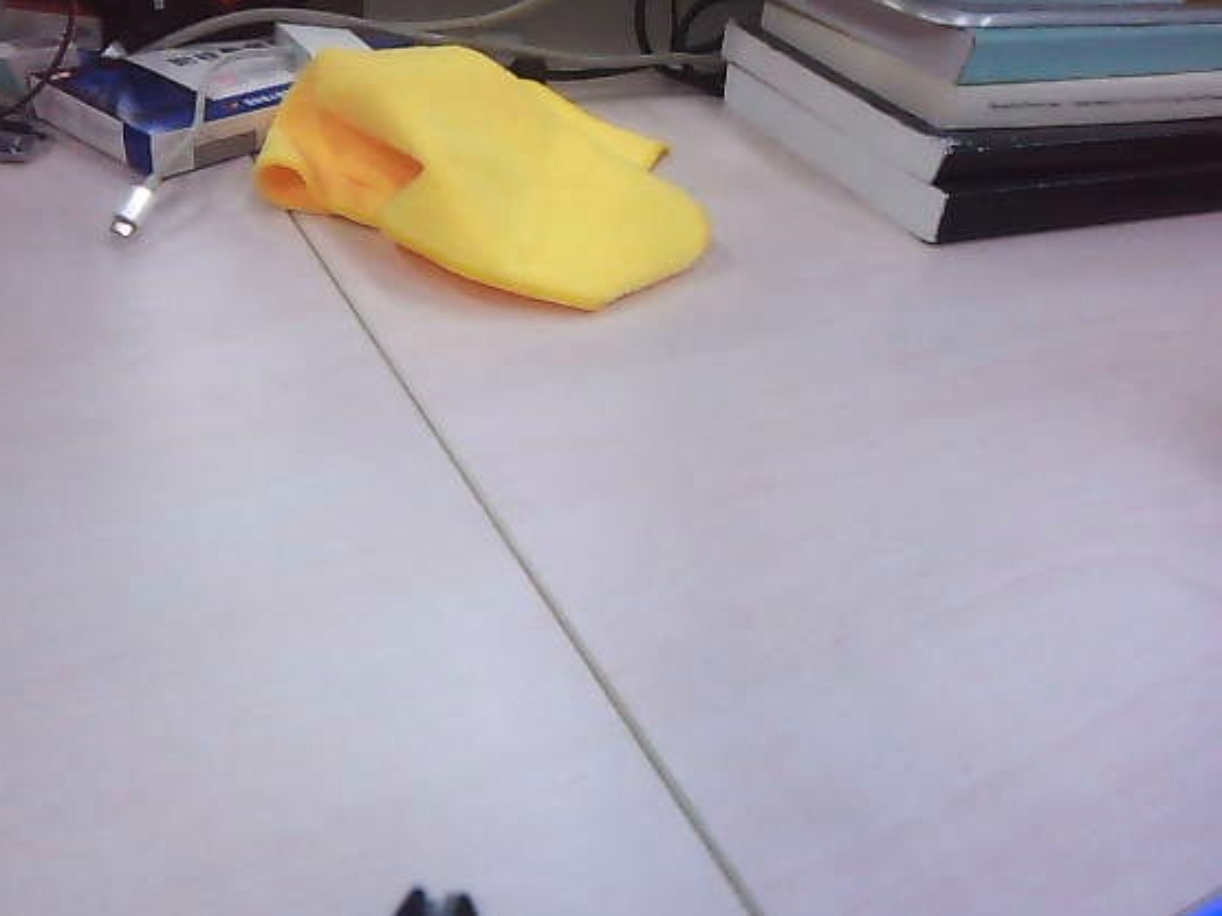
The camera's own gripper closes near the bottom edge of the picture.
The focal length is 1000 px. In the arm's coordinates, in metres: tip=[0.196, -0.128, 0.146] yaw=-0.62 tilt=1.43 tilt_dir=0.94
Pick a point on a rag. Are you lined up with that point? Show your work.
Rag: at (485, 175)
Going straight down, the gripper lands: below the image
Gap right in the image: about -0.013 m
Gap up in the image: about 0.390 m
Image right, in the arm's axes = (cos(yaw), sin(yaw)) = (cos(-0.62), sin(-0.62)) = (0.814, -0.581)
Image up, in the arm's axes = (-sin(yaw), cos(yaw)) = (0.581, 0.814)
Move = gap right * image right + gap up * image up = -0.013 * (0.814, -0.581) + 0.390 * (0.581, 0.814) = (0.216, 0.325) m
Target = tip + move = (0.196, -0.128) + (0.216, 0.325) = (0.412, 0.197) m
Distance to move = sqrt(0.216^2 + 0.325^2) = 0.390 m
Lined up (within 0.02 m)? 0.390 >= 0.02, so no
